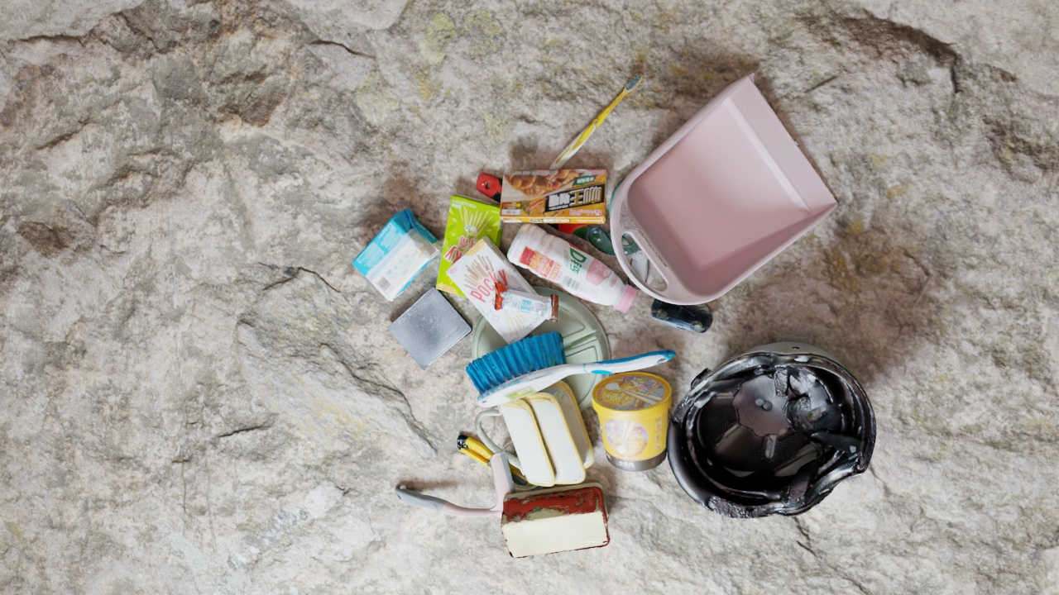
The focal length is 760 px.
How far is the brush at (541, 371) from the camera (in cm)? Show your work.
Edges: (477, 400), (674, 351)
Real span across the line of sight ≈ 29.9 cm
Apparent span = √((674 - 477)² + (400 - 351)²) = 203 px
Distance = focal length · real span / apparent span = 760 · 29.9 / 203 = 111.9 cm
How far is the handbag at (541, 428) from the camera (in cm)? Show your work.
Edges: (480, 440), (577, 402)
Real span across the line of sight ≈ 16.5 cm
Apparent span = √((577 - 480)² + (440 - 402)²) = 104 px
Distance = focal length · real span / apparent span = 760 · 16.5 / 104 = 120.6 cm
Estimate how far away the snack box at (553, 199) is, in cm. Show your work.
Edges: (500, 195), (605, 196)
Real span across the line of sight ≈ 15.3 cm
Apparent span = √((605 - 500)² + (196 - 195)²) = 105 px
Distance = focal length · real span / apparent span = 760 · 15.3 / 105 = 110.7 cm
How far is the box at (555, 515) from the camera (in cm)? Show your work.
Edges: (500, 527), (606, 513)
Real span across the line of sight ≈ 17.2 cm
Apparent span = √((606 - 500)² + (527 - 513)²) = 107 px
Distance = focal length · real span / apparent span = 760 · 17.2 / 107 = 122.2 cm
